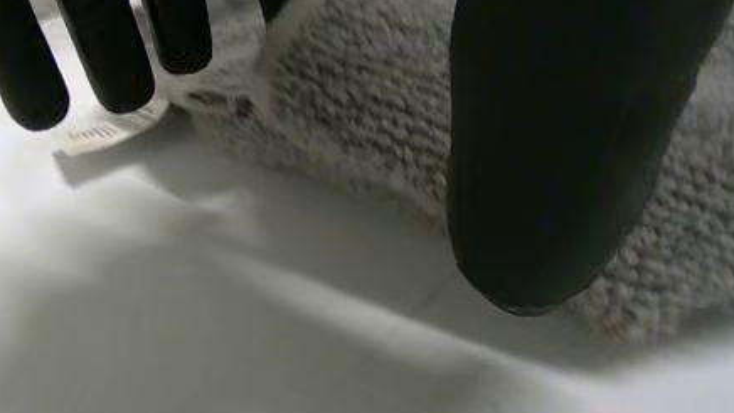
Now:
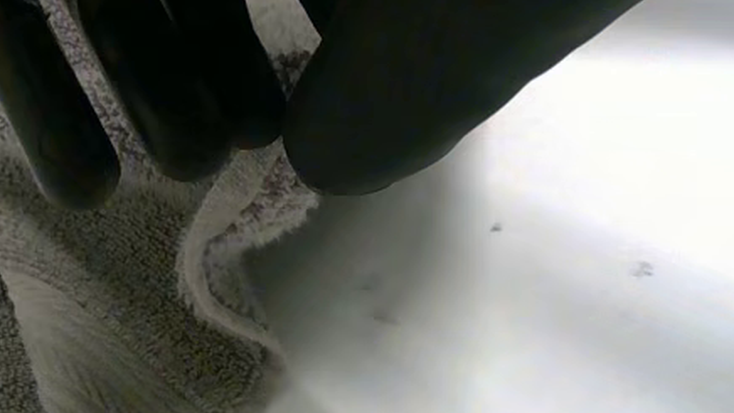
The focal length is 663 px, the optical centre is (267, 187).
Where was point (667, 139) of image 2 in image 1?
out of view
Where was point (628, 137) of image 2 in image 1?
out of view
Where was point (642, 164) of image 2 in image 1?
out of view
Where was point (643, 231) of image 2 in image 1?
out of view
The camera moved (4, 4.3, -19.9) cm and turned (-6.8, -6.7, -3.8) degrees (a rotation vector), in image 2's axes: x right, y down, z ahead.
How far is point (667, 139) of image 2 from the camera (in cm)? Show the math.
In image 1: out of view, so can't triangulate
Depth ~ 26.0 cm
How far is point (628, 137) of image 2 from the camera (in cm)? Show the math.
In image 1: out of view, so can't triangulate
Depth ~ 26.5 cm
